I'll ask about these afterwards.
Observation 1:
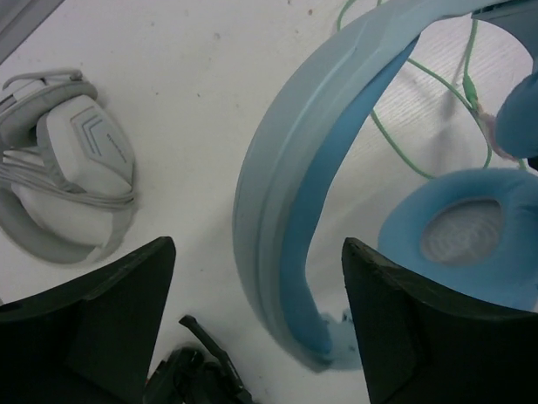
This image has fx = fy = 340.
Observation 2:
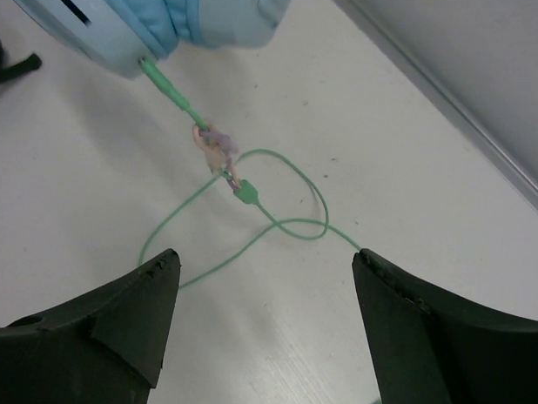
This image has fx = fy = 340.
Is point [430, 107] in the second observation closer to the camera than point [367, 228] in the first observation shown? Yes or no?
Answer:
no
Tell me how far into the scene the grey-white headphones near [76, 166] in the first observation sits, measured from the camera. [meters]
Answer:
0.338m
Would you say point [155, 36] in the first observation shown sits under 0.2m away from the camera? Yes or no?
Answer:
no
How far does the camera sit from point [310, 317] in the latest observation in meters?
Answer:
0.371m
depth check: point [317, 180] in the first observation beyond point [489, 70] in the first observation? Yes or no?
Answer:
no
